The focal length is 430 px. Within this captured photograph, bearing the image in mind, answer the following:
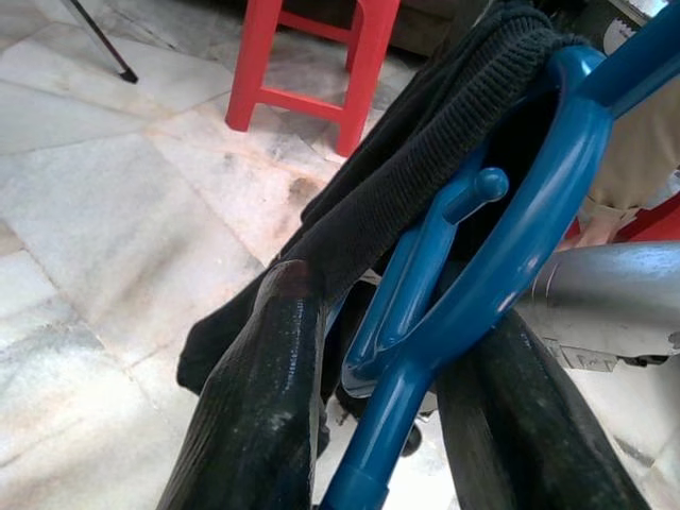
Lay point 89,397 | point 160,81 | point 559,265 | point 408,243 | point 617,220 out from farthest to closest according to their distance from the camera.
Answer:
1. point 160,81
2. point 617,220
3. point 89,397
4. point 559,265
5. point 408,243

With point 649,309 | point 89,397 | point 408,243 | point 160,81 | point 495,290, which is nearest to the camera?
point 495,290

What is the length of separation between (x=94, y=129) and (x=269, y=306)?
3.386 ft

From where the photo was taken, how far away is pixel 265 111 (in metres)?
1.092

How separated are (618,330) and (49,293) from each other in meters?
0.826

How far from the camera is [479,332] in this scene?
6.4 cm

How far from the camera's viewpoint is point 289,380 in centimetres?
6.0

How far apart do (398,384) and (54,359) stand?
79.7cm

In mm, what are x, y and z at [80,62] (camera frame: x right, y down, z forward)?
(-607, -446, 979)

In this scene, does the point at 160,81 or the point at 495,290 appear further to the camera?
the point at 160,81

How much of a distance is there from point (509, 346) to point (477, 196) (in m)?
0.032

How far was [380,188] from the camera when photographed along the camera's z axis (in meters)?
0.098

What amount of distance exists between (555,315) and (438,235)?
0.289 metres

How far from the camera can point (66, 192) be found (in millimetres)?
832

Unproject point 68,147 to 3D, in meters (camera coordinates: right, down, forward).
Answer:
(-0.569, -0.224, 0.879)

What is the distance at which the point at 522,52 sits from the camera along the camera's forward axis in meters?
0.076

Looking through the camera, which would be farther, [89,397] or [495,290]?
[89,397]

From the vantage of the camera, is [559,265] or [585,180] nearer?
[585,180]

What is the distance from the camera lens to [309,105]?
3.222 feet

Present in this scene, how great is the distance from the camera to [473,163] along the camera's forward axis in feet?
0.290

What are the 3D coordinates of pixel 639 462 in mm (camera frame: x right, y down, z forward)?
(656, 461, 943)

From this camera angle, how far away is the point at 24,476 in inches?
24.06

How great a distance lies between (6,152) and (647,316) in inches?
41.60
